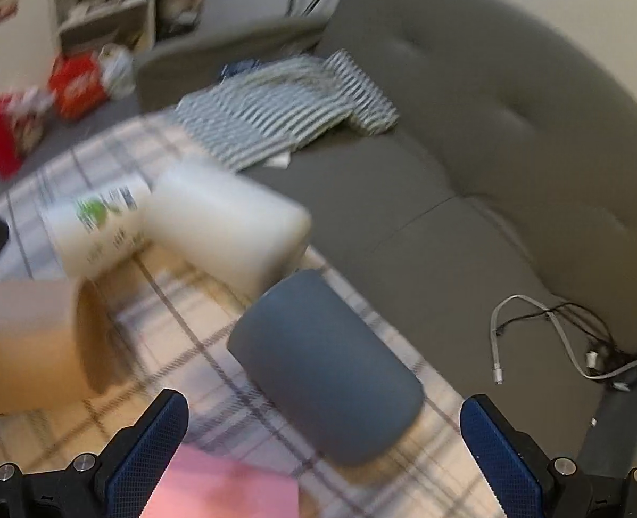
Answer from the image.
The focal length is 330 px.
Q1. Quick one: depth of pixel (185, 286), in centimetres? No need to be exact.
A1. I'd estimate 23 centimetres.

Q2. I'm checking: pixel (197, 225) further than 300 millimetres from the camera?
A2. no

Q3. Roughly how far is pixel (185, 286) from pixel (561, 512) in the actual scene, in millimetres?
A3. It's about 244 millimetres.

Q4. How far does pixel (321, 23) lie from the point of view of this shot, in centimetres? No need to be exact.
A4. About 78 centimetres.

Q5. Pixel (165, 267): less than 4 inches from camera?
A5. no

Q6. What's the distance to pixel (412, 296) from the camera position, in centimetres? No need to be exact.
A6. The depth is 51 centimetres.

